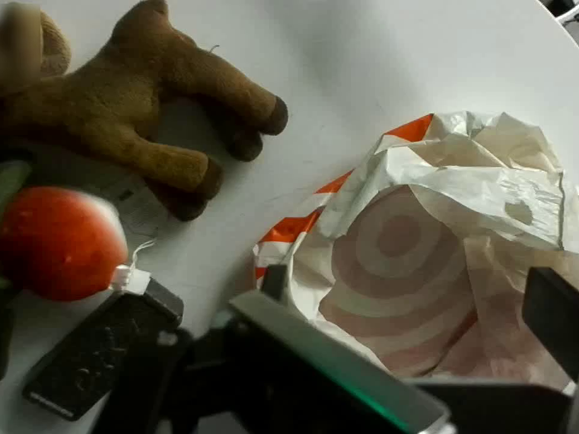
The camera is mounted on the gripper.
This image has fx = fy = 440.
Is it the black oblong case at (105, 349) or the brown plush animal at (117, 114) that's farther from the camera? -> The black oblong case.
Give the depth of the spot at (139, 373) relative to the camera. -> 95 millimetres.
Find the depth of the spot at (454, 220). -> 363 millimetres.
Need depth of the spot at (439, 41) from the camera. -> 358 millimetres.
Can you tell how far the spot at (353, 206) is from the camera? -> 323 millimetres.
